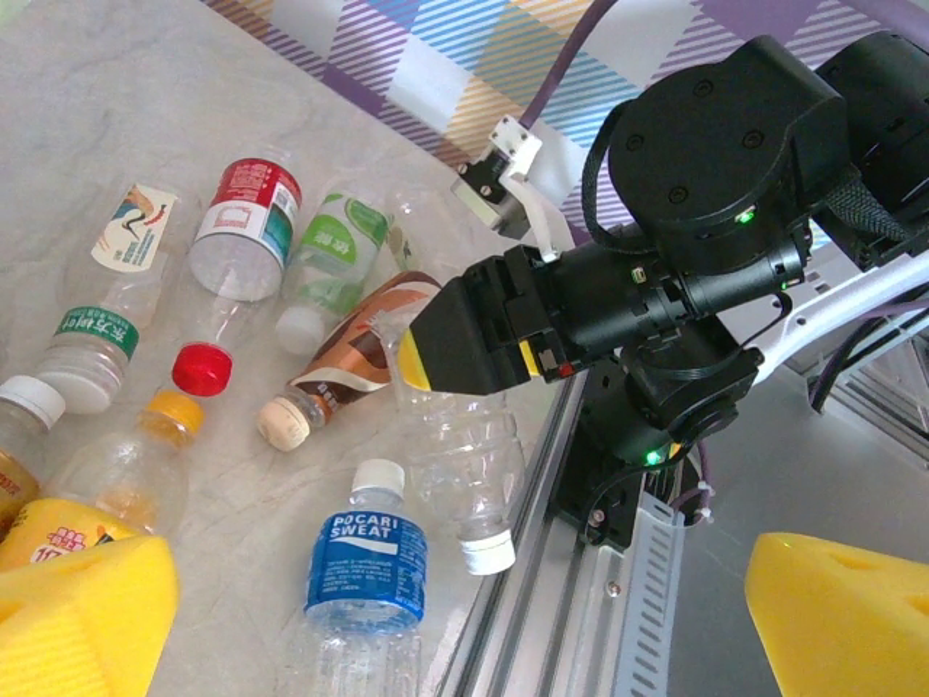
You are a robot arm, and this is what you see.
(1) Which edge of the photo, left or right, is the red label at (x=244, y=218) nearer to?
Solution: Left.
(2) Camera's-eye view: which sideways move, left or right, would risk hitting the green label at (x=336, y=238)?
Solution: Left.
(3) If this photo were printed and then turned round through a half circle, which side would the red label at (x=244, y=218) be on, right or left?
Solution: Right.
